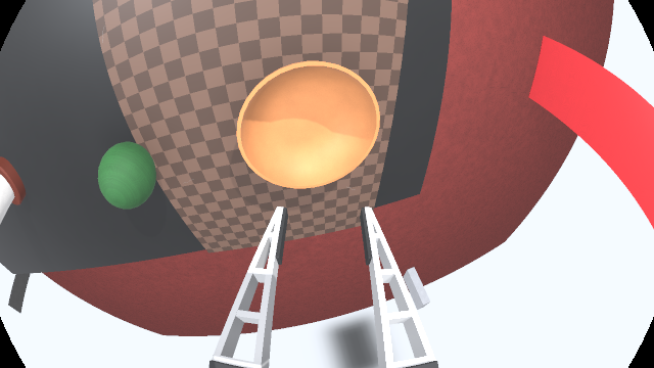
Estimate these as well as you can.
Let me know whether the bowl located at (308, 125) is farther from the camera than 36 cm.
No

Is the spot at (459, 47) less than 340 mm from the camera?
No

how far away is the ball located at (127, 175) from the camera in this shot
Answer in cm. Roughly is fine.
12 cm or so.

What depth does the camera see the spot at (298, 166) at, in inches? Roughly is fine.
The spot at (298, 166) sits about 8 in away.

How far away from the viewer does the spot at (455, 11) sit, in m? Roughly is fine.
I'd say 0.64 m.

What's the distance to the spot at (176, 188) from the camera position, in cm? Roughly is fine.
21 cm from the camera.

